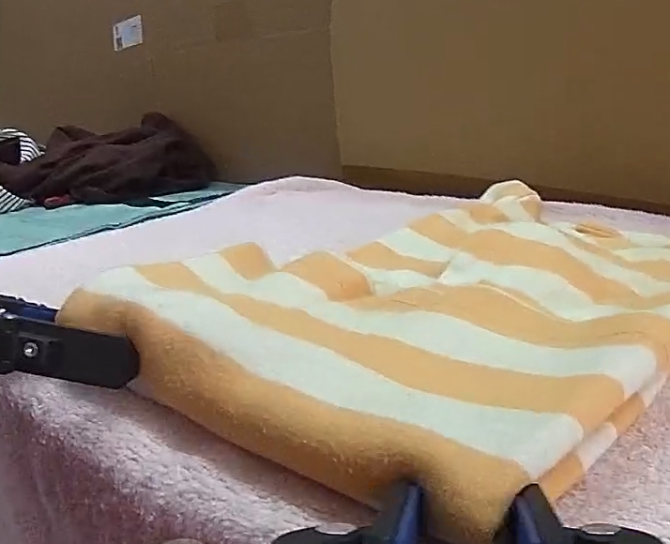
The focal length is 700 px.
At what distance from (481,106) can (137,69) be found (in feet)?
1.622

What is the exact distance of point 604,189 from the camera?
0.472 meters

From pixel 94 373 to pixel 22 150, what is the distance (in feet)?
2.327

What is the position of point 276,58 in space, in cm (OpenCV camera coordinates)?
(-6.3, -21.1, 67.6)

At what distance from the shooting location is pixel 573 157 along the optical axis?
0.485m

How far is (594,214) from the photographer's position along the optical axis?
1.458 feet

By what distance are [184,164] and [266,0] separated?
0.196 meters

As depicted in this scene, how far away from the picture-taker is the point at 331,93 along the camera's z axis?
643 millimetres

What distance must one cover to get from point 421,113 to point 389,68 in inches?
2.03

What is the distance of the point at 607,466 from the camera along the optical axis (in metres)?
0.163

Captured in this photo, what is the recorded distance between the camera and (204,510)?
16.2 centimetres

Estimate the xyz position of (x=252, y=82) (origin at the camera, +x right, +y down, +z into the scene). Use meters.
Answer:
(-0.089, -0.196, 0.707)

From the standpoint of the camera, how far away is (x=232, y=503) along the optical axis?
16.2 centimetres

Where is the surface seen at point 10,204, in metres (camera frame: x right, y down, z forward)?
(-0.352, -0.077, 0.698)

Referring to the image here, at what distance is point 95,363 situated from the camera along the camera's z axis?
22.2 centimetres

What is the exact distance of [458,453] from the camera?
13.5cm
